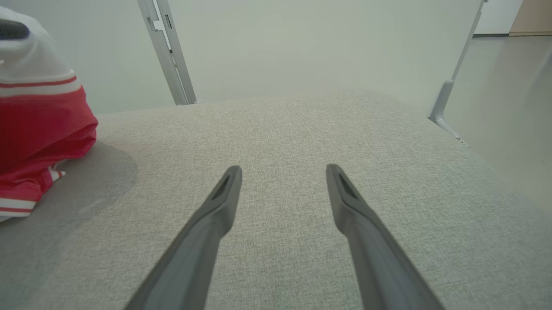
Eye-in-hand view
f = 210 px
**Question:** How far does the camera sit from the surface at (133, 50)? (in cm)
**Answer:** 62.3 centimeters.

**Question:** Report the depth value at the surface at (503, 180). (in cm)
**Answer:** 23.2 centimeters.

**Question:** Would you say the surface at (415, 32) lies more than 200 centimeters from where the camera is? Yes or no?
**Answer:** No.

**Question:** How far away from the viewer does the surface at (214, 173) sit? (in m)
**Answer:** 0.244 meters.

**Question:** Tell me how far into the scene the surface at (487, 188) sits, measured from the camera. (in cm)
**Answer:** 22.1 centimeters.

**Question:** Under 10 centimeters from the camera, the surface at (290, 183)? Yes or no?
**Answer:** No.

